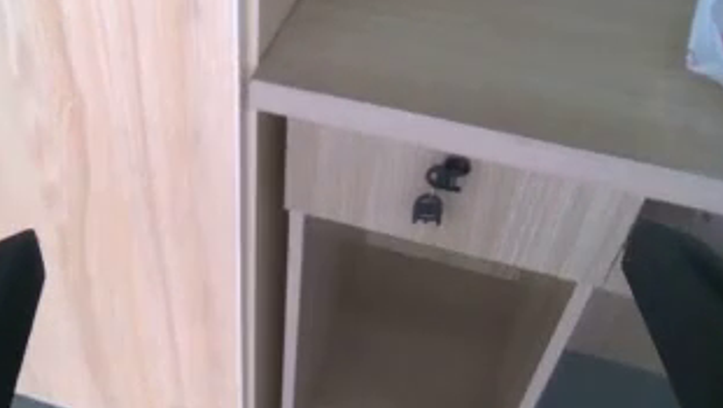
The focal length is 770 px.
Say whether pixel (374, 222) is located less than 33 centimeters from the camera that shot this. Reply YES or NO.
NO
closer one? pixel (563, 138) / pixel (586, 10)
pixel (563, 138)
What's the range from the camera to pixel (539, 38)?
roughly 66.4 centimeters
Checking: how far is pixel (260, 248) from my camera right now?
roughly 71.7 centimeters
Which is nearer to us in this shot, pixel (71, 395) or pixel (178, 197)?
pixel (178, 197)
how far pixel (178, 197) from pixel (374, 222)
roughly 17.5 centimeters
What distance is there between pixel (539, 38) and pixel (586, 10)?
roughly 6.6 centimeters
